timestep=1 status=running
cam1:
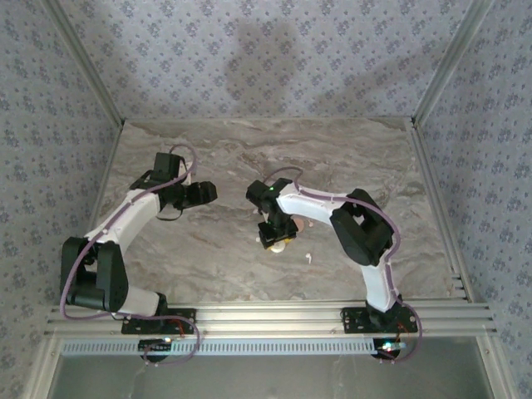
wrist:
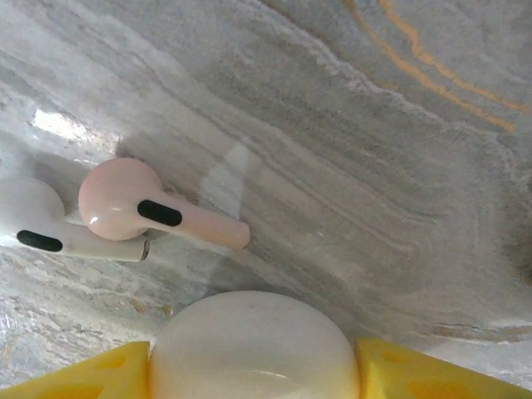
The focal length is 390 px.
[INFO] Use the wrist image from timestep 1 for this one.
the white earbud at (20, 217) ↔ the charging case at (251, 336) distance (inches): 2
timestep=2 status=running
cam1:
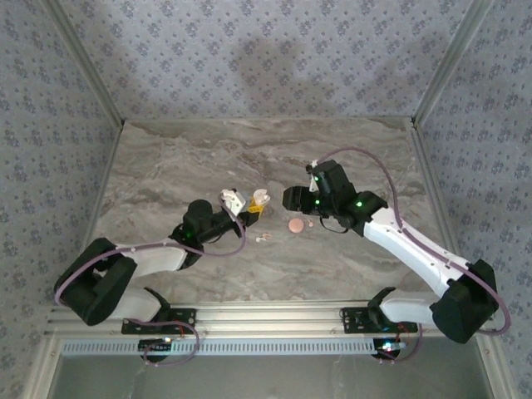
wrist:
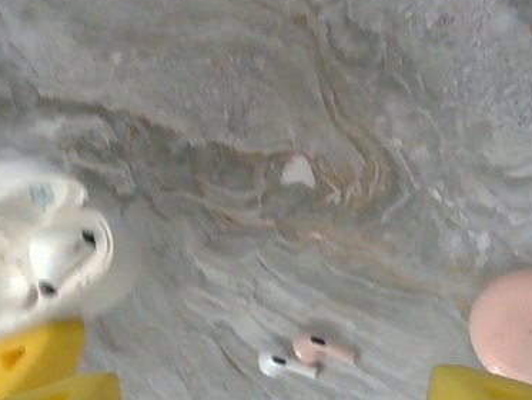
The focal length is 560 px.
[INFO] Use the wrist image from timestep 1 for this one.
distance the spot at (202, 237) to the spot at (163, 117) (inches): 1
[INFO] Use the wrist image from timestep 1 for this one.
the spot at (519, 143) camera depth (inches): 3
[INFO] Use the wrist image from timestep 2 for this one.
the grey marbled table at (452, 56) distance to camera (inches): 11
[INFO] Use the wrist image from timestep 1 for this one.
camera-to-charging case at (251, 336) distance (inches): 3
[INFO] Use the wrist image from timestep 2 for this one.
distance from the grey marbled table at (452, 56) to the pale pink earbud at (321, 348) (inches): 6
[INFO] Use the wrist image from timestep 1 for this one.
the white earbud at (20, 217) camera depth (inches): 3
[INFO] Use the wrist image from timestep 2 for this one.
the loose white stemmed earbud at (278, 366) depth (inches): 11
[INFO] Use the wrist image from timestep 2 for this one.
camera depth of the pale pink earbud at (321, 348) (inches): 11
